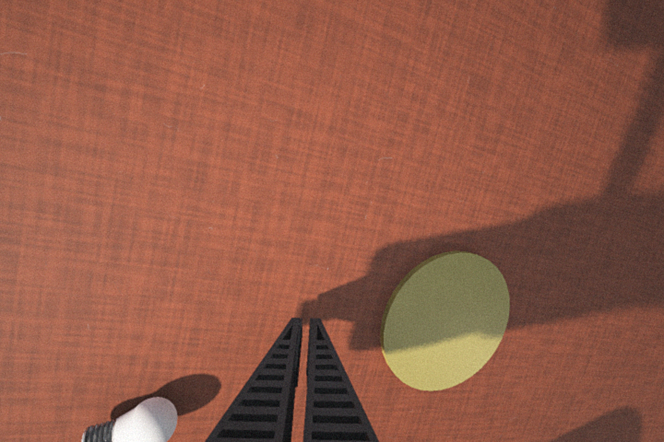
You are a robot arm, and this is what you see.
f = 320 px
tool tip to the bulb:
79 millimeters
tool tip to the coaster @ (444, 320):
87 millimeters
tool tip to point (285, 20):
135 millimeters
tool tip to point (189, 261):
61 millimeters
